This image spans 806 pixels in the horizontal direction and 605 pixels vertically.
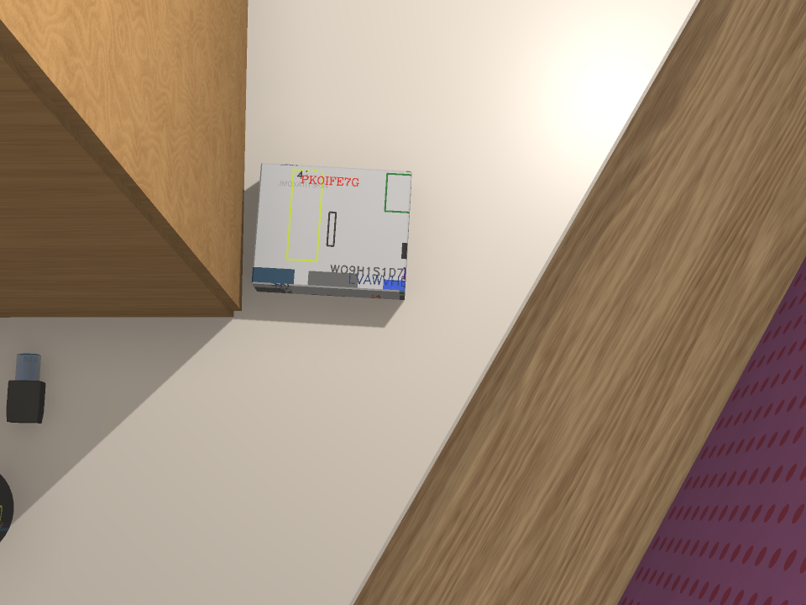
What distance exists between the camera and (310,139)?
72.6 centimetres

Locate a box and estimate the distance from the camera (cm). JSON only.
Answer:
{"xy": [332, 231], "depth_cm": 68.9}

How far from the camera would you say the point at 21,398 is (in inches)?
27.18

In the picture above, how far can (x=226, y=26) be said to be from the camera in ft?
2.13

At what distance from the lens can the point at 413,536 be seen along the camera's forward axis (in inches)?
56.08

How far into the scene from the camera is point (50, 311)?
0.69m

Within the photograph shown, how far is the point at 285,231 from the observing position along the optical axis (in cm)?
68.9

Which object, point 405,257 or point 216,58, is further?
point 405,257

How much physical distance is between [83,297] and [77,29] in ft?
1.00

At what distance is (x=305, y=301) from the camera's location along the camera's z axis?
0.71 m

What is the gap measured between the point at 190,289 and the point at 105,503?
149 mm

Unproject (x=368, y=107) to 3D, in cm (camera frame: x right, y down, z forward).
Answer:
(-2.0, -11.3, 72.9)

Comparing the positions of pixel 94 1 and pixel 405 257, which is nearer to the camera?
pixel 94 1

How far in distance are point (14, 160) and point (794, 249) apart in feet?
4.04

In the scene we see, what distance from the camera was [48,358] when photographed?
2.314 feet

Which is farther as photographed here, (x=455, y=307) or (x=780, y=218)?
(x=780, y=218)

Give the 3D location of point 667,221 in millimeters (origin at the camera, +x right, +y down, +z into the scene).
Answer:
(312, -96, 1483)

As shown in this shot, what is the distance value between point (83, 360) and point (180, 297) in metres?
0.10
